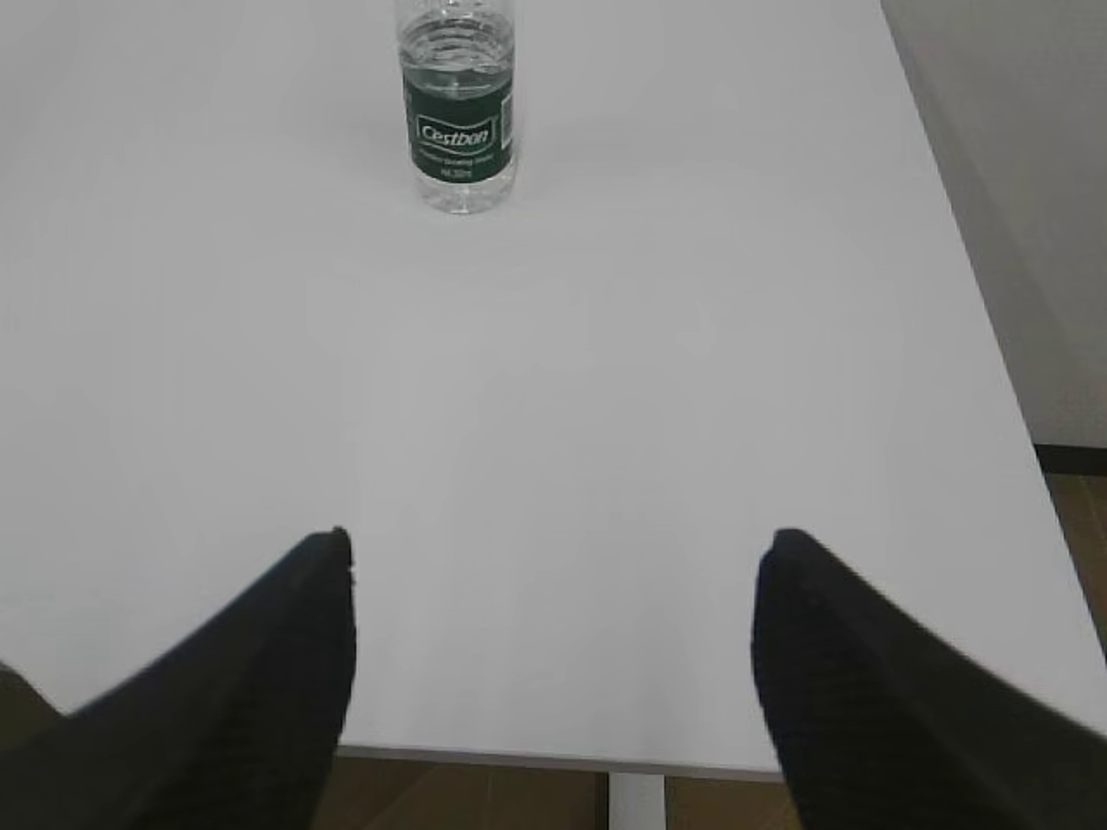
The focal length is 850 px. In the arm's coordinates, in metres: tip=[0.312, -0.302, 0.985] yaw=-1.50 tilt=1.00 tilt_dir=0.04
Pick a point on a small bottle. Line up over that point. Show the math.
Small bottle: pixel (455, 42)
Spot straight below the gripper: (514, 786)
Gap right in the picture ≈ -0.031 m
Gap up in the picture ≈ 0.320 m
Picture right, in the arm's axes = (cos(yaw), sin(yaw)) = (cos(-1.50), sin(-1.50)) = (0.071, -0.997)
Picture up, in the arm's axes = (-sin(yaw), cos(yaw)) = (0.997, 0.071)
Move = gap right * picture right + gap up * picture up = -0.031 * (0.071, -0.997) + 0.320 * (0.997, 0.071) = (0.317, 0.054) m
Target = tip + move = (0.312, -0.302) + (0.317, 0.054) = (0.629, -0.248) m
Length of the move = sqrt(0.317^2 + 0.054^2) = 0.322 m
Lined up to begin with (within 0.02 m)? 0.322 >= 0.02, so no
